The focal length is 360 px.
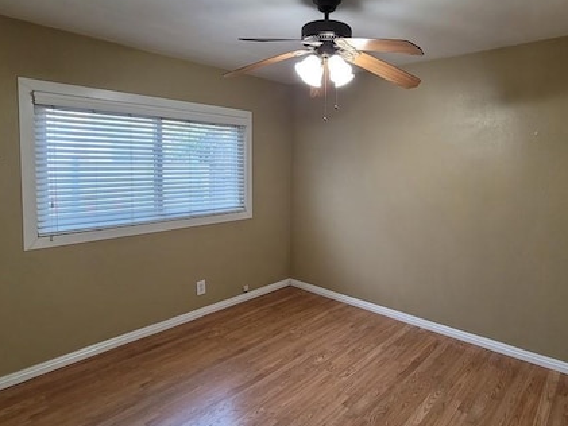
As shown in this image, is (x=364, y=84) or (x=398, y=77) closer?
(x=398, y=77)

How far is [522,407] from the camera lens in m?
2.16

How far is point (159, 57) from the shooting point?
309 centimetres

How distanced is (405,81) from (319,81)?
20.7 inches

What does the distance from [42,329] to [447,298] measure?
3052 mm

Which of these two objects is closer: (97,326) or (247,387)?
(247,387)

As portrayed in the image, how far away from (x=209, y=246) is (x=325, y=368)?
160 cm

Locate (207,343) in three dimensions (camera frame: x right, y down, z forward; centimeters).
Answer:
(-59, 103, 319)

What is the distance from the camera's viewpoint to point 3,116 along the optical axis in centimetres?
251

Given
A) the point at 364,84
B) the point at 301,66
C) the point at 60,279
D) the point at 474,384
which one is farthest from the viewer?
the point at 364,84

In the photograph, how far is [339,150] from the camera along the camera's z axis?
373cm

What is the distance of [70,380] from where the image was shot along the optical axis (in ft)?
9.09

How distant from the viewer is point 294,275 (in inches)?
174

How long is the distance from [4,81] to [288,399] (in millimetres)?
2677

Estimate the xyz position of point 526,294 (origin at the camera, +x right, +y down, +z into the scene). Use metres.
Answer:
(1.84, 0.61, 2.59)

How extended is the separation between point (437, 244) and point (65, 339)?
2.94 metres

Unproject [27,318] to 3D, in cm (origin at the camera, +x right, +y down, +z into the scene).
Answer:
(-167, 68, 279)

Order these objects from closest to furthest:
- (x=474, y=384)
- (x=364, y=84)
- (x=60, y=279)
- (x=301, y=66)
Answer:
(x=301, y=66) → (x=474, y=384) → (x=60, y=279) → (x=364, y=84)

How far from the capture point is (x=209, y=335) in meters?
3.32

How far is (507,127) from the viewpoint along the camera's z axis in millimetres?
2526

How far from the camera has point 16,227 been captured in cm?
266

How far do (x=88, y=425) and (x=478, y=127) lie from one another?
3220mm

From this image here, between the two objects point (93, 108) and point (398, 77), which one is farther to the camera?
point (93, 108)
